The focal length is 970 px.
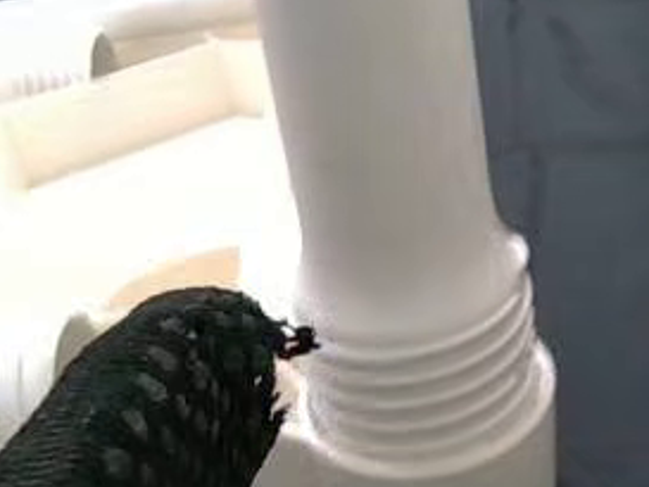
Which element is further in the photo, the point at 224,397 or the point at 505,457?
the point at 505,457

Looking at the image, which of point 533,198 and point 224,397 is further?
point 533,198

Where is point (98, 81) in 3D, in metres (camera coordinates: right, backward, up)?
(-0.091, -0.427, 0.066)

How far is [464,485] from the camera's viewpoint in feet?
0.59

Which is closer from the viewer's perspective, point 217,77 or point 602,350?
point 602,350

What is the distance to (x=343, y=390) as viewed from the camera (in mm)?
185

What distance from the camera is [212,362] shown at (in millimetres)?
88

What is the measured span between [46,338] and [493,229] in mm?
103

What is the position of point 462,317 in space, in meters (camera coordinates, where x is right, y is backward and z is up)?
(0.024, -0.169, -0.013)

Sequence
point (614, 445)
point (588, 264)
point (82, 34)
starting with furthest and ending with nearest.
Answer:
point (82, 34) → point (588, 264) → point (614, 445)

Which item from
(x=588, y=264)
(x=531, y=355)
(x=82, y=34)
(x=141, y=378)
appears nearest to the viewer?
(x=141, y=378)

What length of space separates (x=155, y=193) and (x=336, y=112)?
0.801ft

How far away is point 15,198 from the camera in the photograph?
1.333 feet

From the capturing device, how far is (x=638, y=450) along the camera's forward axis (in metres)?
0.23

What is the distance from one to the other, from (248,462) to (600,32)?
0.44m

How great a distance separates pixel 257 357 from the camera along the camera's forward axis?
98 mm

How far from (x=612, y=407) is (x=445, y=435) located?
0.09 metres

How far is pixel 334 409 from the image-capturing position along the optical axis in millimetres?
190

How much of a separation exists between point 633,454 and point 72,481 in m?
0.19

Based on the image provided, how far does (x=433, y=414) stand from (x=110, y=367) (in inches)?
4.13

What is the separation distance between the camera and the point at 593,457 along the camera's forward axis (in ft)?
0.76

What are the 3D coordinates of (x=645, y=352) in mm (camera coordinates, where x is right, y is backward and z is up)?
(90, -264, -31)

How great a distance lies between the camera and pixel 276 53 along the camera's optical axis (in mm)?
161
